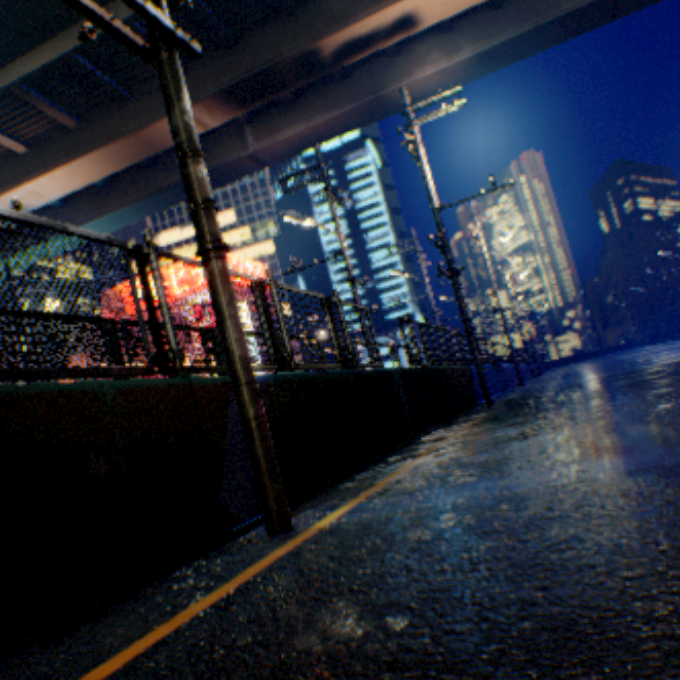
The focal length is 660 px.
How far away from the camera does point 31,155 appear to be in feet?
82.3

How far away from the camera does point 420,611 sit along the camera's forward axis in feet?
7.75

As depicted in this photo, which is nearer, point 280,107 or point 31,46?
point 31,46

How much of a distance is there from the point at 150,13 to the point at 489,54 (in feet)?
77.6

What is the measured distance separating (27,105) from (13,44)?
501 centimetres

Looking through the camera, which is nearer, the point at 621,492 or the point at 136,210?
the point at 621,492

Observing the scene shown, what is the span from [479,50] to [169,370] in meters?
23.8

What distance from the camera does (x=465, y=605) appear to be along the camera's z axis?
2327 millimetres

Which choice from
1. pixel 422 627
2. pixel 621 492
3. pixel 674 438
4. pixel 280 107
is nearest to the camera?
pixel 422 627

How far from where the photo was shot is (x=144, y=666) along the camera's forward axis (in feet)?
7.83

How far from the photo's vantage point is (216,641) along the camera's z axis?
8.22 ft

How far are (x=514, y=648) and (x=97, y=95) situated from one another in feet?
83.5

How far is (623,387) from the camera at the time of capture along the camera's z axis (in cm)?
1292

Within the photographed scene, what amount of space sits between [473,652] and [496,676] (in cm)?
19

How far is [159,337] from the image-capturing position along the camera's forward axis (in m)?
5.50

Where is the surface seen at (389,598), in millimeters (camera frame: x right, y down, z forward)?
(179, 1032, 2593)

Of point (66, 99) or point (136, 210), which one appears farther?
point (136, 210)

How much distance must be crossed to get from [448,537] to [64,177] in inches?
1023

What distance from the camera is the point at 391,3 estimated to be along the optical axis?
2103 cm

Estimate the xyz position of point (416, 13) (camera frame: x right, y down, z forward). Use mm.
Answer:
(2247, -10307, 21711)

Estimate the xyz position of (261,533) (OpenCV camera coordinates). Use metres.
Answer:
(-0.64, 1.54, 5.08)

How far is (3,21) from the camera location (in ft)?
54.1

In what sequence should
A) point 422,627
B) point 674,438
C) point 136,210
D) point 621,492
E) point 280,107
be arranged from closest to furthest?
point 422,627 < point 621,492 < point 674,438 < point 280,107 < point 136,210
